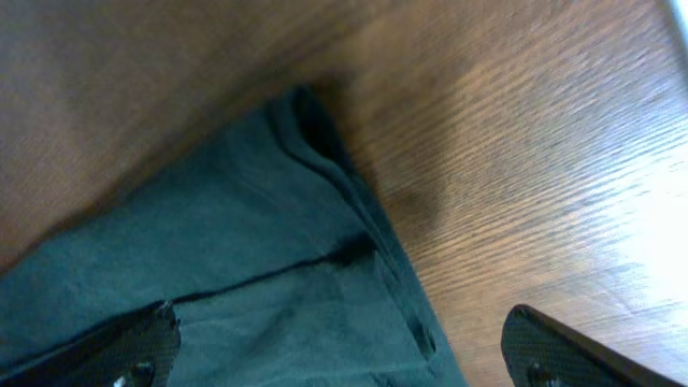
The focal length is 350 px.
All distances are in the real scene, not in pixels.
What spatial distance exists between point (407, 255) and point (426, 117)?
55mm

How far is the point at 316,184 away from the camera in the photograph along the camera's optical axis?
138 mm

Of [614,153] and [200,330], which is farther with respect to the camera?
[200,330]

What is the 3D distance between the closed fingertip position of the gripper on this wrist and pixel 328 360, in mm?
93

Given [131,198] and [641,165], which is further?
[131,198]

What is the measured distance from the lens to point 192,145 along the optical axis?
0.510 feet

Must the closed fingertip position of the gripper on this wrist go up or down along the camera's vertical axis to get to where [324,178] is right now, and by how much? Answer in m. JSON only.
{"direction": "up", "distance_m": 0.040}

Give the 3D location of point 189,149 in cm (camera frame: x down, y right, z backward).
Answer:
(-1.9, -6.8, -15.7)

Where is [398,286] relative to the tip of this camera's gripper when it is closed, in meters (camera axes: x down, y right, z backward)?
(0.004, 0.024, -0.051)

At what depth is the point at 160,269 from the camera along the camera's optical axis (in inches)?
7.51

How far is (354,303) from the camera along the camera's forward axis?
6.12 inches

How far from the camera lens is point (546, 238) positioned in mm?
121

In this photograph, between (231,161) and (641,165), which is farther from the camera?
(231,161)

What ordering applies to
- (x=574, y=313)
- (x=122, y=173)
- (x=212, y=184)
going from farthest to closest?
1. (x=122, y=173)
2. (x=212, y=184)
3. (x=574, y=313)

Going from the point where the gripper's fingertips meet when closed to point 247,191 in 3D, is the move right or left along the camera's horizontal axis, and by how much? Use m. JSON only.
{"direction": "left", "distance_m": 0.040}

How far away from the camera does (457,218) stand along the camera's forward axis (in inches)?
5.06

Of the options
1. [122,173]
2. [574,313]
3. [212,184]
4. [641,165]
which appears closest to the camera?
[641,165]

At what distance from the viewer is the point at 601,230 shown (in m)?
0.114

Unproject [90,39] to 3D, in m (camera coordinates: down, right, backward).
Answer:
(-0.068, -0.111, -0.153)

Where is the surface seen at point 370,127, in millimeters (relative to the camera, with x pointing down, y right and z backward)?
(-23, 11, -126)

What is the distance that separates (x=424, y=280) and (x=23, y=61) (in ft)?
0.714

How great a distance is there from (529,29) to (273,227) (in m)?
0.118

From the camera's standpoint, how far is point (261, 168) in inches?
5.61

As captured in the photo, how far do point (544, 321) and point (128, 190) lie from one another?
0.189 metres

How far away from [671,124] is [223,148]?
0.497 ft

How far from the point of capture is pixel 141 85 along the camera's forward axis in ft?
0.502

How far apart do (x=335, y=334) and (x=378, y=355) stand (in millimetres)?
22
